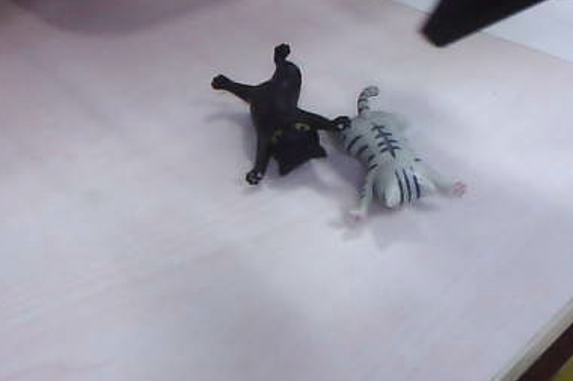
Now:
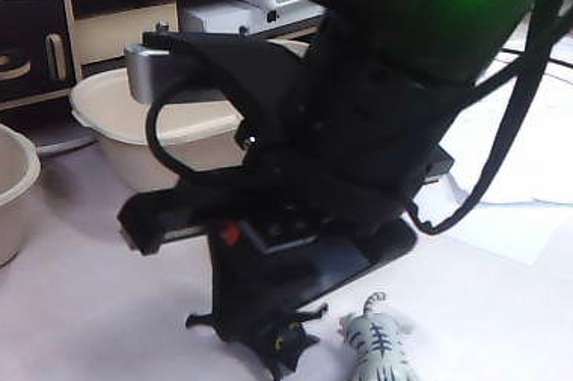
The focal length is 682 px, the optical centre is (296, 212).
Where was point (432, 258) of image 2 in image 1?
[457, 53]
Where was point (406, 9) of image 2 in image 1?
moved
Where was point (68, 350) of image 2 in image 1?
[39, 150]
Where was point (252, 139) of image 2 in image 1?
moved
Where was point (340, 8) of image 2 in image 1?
moved
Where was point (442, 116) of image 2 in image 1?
moved
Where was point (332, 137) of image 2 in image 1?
moved
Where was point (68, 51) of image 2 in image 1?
out of view
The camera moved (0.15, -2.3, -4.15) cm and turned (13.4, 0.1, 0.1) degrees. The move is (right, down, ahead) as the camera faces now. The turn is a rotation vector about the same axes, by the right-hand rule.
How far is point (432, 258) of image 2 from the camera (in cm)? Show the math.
In image 1: (457, 53)
Lens distortion: small
Without the rotation = (457, 53) rotated by (-13.4, -0.1, -0.1) degrees = (451, 215)
Disparity in y = 215 - 258 = -43 px
Pixels from centre = 215 - 212 = 3 px
Depth = (focal length × move down - pixels from centre × move ahead) / disparity = (682 × (-2.3) - 3 × (-4.15)) / (-43) = (-1568.6 - (-12.45)) / (-43) = -1556.15 / (-43) = 36.2 cm
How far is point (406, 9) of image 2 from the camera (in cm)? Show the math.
In image 1: it moved, so can't triangulate
Depth by eye ≈ 18.6 cm
